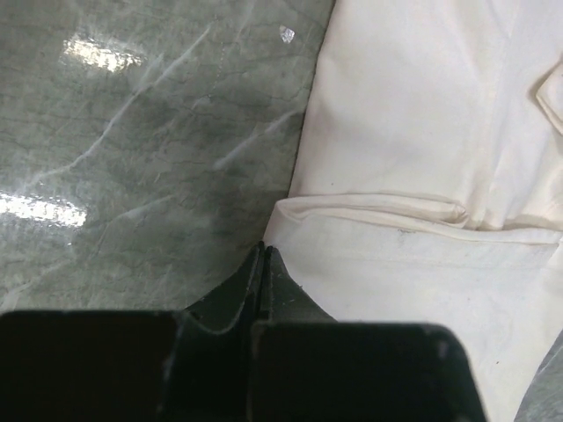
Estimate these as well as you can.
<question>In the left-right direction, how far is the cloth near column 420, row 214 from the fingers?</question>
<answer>right by 84 mm</answer>
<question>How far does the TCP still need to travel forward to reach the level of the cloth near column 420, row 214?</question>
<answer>roughly 41 mm</answer>
